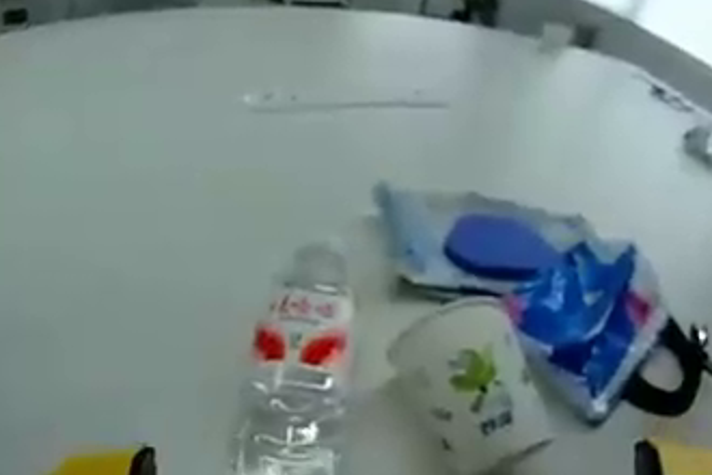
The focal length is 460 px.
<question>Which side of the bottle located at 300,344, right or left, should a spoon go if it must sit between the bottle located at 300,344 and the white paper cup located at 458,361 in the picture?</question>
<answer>Right.</answer>
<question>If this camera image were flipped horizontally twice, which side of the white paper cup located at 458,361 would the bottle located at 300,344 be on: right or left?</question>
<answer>Left.</answer>
